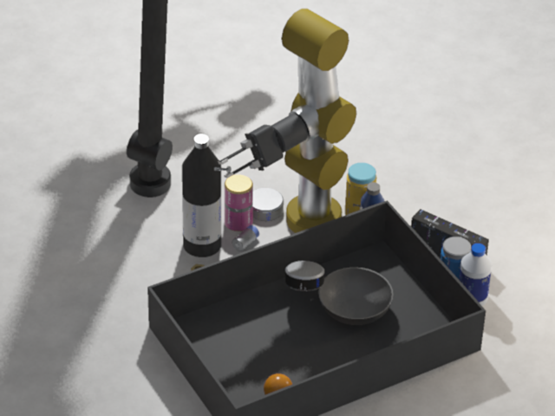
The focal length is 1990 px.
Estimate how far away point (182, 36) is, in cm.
511.8
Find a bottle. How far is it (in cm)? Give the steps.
Position in the image: (201, 200)
Endpoints: (182, 195), (221, 195)
Size in the image = 221 - 182 = 39 px
Physical size ≈ 8.6 cm
Distance from the camera = focal length · physical size / size in the image = 1990 · 8.6 / 39 = 438.8 cm
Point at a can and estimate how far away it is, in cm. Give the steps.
Position in the image: (304, 276)
Endpoints: (285, 276), (323, 276)
Size in the image = 323 - 285 = 38 px
Physical size ≈ 8.3 cm
Distance from the camera = focal length · physical size / size in the image = 1990 · 8.3 / 38 = 434.7 cm
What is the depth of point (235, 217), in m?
4.53
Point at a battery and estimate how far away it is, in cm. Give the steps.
Position in the image: (245, 237)
Endpoints: (234, 247), (256, 228)
Size in the image = √((256 - 234)² + (247 - 228)²) = 29 px
Physical size ≈ 6.9 cm
Distance from the camera = focal length · physical size / size in the image = 1990 · 6.9 / 29 = 473.5 cm
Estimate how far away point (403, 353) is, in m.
4.16
